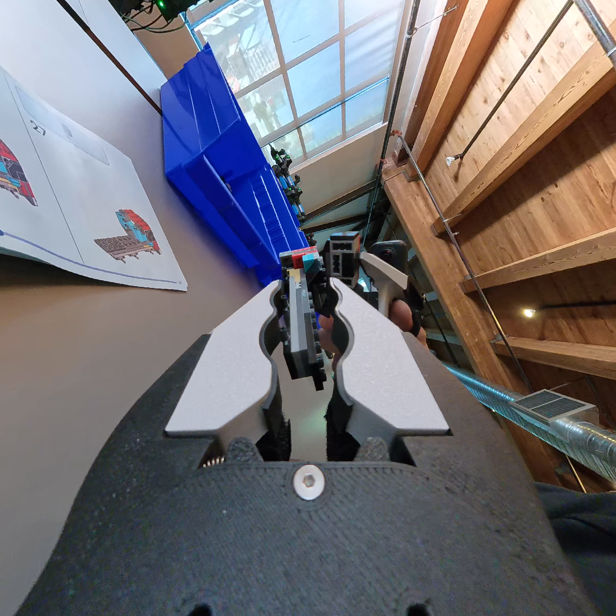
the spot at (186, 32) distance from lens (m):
2.07
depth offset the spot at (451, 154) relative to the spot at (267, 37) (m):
1.54
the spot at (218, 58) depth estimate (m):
2.44
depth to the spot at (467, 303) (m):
4.83
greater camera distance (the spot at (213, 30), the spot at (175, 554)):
spot at (213, 30)
